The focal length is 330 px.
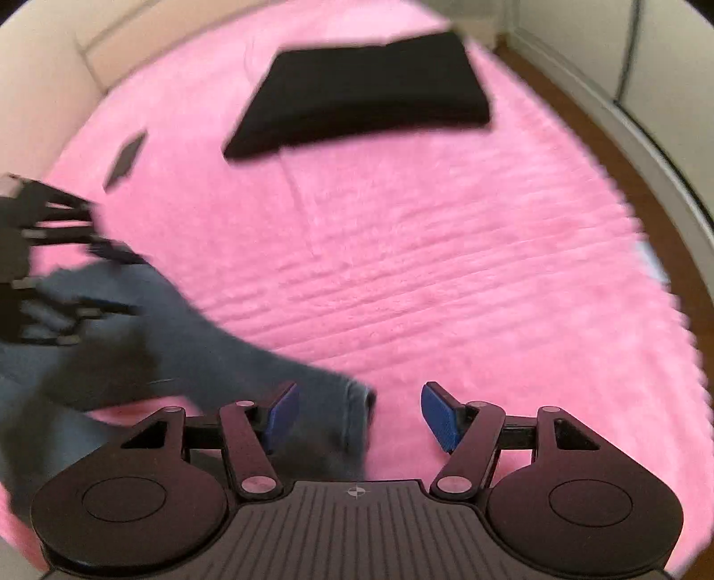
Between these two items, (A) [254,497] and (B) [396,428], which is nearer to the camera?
(A) [254,497]

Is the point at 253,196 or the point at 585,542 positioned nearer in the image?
the point at 585,542

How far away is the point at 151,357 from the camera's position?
263 millimetres

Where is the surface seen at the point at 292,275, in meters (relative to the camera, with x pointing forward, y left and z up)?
(0.294, 0.062, 0.029)

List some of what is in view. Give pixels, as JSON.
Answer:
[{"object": "grey garment", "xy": [222, 357]}]

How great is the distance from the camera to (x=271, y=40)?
0.607 meters

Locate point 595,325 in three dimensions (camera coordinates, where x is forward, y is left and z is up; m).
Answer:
(0.222, -0.190, -0.014)

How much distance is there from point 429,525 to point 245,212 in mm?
356

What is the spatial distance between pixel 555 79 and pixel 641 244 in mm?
1511

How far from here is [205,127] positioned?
46.2 centimetres

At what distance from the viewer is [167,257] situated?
341 millimetres

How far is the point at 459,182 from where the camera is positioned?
305mm

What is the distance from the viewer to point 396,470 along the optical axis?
20.5 cm

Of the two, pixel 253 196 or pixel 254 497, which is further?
pixel 253 196

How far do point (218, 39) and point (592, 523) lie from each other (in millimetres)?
1260

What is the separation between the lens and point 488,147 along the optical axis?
1.044ft

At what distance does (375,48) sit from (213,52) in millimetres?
604

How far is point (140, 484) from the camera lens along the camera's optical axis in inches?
1.93
